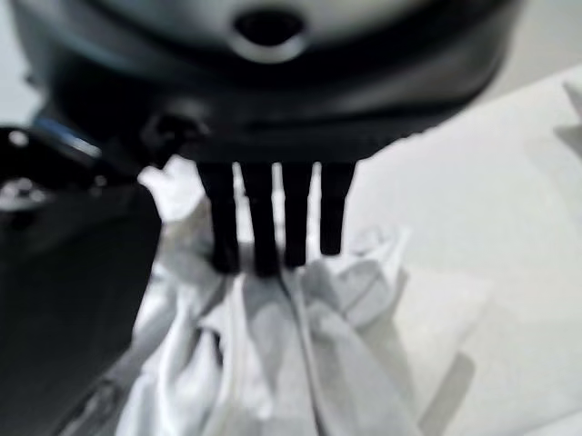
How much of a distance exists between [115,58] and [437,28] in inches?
2.08

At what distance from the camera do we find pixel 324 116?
0.056 m

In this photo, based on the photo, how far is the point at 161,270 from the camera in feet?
0.387

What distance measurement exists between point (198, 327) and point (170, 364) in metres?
0.017

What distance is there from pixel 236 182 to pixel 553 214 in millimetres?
290

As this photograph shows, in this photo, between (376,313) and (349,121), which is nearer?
(349,121)

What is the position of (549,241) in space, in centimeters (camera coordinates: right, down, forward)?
(22.8, 1.2, 24.0)

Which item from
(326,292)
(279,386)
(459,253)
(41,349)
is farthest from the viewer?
(459,253)

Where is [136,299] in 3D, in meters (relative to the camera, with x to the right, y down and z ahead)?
(-0.036, 0.017, 0.064)

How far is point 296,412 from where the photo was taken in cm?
9.6

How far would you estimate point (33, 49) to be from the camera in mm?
48

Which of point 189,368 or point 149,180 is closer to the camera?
point 189,368

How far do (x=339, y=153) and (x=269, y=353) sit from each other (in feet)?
0.252

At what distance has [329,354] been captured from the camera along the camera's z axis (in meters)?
0.113

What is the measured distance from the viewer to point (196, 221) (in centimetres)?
13.5

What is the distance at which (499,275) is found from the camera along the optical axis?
0.242 m

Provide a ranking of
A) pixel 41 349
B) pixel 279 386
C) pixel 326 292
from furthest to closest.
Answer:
pixel 326 292, pixel 279 386, pixel 41 349

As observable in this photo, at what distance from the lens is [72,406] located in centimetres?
6.2

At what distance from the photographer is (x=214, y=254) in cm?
12.2

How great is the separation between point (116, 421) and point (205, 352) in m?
0.066

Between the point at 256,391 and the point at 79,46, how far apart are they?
0.348ft

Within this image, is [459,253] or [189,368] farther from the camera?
[459,253]

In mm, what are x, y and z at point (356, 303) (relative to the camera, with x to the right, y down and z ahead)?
(36, 41, 147)
